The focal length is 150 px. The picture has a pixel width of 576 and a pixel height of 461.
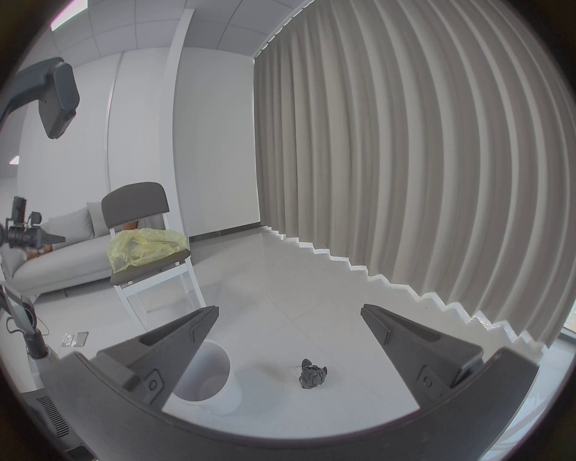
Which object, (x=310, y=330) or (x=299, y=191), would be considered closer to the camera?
(x=310, y=330)

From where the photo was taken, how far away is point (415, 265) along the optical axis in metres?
0.842

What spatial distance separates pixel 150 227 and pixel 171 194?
0.337 metres

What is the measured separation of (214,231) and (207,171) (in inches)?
33.48

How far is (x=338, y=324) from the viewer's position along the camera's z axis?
2.396ft

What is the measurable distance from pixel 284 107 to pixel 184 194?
1.639 m

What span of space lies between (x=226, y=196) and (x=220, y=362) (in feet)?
6.768

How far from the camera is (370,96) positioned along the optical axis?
78.1cm

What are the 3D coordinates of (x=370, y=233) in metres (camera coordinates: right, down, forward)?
(0.617, 0.016, 1.080)

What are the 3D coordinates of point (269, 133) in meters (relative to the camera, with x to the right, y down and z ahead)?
(-0.242, -1.279, 1.821)

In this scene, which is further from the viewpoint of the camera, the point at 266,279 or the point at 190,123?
the point at 190,123

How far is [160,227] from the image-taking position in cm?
113.3

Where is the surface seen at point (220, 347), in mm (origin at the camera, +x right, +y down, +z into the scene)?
(-217, 376, 402)

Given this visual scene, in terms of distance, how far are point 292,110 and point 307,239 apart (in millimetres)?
1462

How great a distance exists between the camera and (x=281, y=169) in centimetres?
180.2

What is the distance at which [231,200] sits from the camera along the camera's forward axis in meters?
2.191

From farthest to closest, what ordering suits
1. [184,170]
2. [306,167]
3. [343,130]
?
[184,170] → [306,167] → [343,130]

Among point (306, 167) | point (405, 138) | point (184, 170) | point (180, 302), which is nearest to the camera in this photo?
point (405, 138)

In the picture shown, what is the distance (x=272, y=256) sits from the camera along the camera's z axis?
1548 millimetres

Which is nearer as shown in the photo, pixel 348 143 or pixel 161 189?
pixel 161 189

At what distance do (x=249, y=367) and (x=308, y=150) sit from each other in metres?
1.711

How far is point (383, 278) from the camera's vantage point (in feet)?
3.488

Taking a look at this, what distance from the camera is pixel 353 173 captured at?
1.081 m
